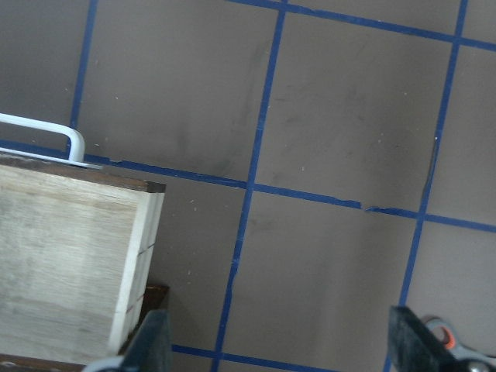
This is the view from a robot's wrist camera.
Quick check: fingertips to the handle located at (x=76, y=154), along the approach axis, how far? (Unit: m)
0.173 m.
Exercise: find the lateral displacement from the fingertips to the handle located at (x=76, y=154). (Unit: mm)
171 mm to the left.
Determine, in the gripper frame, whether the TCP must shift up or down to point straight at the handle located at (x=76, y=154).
Up.
